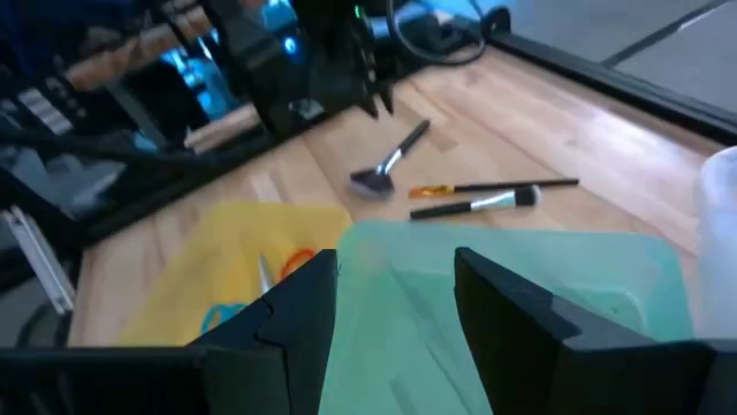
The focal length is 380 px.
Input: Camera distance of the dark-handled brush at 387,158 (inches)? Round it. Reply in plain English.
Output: Somewhere near 20 inches.
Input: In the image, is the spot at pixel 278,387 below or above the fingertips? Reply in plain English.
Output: In the image, the spot at pixel 278,387 is below the fingertips.
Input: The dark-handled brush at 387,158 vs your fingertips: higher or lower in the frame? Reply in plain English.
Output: The dark-handled brush at 387,158 is higher in the frame.
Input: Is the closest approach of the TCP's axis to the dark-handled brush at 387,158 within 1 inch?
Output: no
